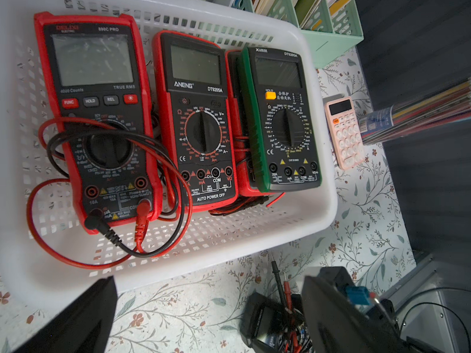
Input: If this camera image were flipped horizontally once, which side of the red meter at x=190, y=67 would the green multimeter be on: left or right?
Output: left
Input: To put the green multimeter on the opposite side of the red meter in the camera's view, should it be moved right or left?
Output: left
